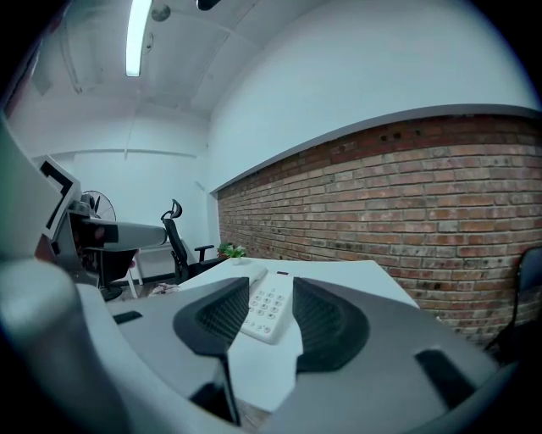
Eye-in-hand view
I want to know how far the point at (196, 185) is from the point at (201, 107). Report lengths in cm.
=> ~155.5cm
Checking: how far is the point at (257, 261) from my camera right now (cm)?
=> ~67.8cm
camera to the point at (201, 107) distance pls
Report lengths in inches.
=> ~72.4in
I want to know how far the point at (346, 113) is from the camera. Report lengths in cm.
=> ~48.3cm
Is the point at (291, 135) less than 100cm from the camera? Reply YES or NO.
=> YES
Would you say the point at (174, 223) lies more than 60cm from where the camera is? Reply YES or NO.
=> YES
